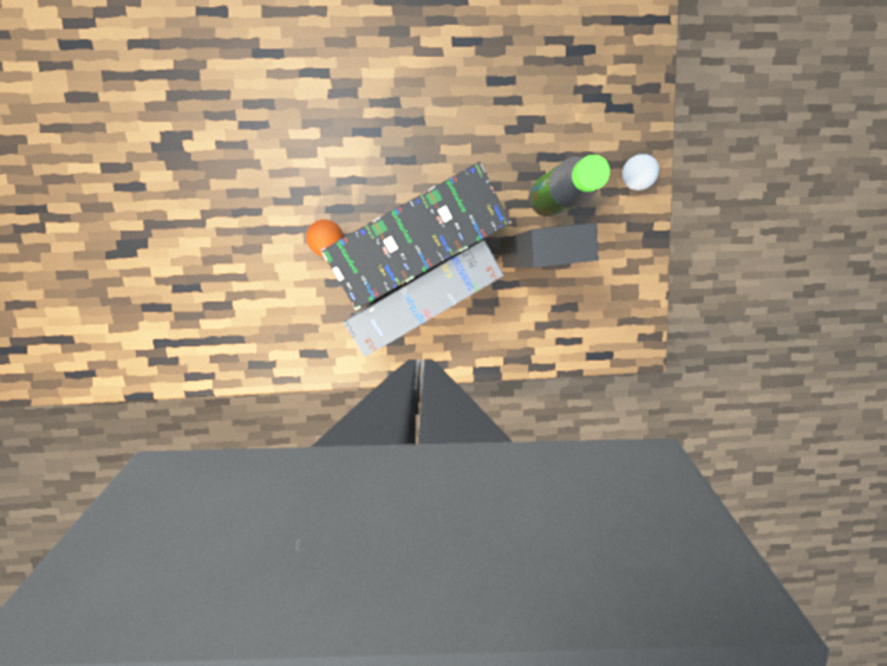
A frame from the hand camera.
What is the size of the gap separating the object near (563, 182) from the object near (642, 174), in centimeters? 6.5 cm
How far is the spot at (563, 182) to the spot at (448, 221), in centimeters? 12.0 cm
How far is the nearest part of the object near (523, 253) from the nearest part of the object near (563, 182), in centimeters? 2.2 cm
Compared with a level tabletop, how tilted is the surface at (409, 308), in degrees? 0 deg
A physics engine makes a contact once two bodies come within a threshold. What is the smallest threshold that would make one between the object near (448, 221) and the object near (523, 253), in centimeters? 1.5 cm
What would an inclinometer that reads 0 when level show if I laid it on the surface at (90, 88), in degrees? 0 deg
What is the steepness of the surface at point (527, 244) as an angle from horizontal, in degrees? 89 deg
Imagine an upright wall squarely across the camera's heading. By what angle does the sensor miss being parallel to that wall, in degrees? 81 deg
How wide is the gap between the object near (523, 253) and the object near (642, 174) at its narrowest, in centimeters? 10.6 cm
